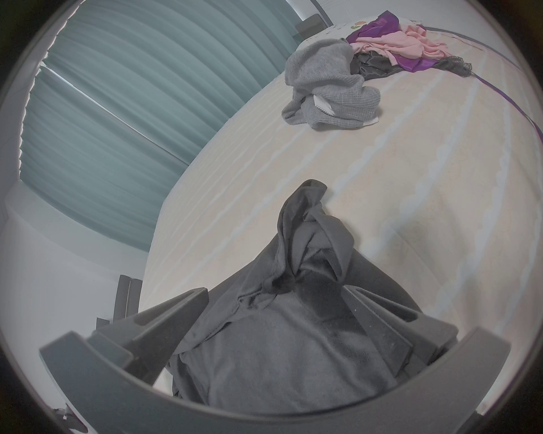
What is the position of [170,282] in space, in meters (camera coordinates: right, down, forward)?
(-0.286, 0.185, 0.346)

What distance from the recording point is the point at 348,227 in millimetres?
138

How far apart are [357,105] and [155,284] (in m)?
0.743

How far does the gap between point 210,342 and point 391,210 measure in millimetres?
276

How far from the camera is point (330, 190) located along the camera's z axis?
16.9 cm

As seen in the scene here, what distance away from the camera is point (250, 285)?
0.509ft

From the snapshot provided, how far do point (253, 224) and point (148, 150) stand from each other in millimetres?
1515

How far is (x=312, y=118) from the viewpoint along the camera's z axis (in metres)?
0.212

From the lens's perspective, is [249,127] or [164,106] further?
[164,106]

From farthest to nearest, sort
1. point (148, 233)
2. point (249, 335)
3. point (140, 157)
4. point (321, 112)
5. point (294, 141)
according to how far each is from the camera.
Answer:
point (148, 233)
point (140, 157)
point (294, 141)
point (321, 112)
point (249, 335)

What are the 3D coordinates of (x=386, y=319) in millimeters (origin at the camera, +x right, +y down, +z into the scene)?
(52, 46, 47)

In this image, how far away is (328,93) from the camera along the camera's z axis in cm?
16.5

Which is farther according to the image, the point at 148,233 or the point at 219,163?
the point at 148,233

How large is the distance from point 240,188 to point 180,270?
0.860 ft

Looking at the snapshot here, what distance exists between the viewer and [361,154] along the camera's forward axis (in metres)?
0.159

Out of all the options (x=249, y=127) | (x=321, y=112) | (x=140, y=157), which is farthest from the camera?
(x=140, y=157)

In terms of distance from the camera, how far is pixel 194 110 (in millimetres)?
978

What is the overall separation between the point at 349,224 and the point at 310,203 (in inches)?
1.79

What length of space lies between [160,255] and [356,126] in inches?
29.48

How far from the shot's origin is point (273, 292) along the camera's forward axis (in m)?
0.140

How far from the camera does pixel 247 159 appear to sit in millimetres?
347

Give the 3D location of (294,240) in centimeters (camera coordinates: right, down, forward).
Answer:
(2.3, 2.3, 14.3)

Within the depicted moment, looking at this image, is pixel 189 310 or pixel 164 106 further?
pixel 164 106
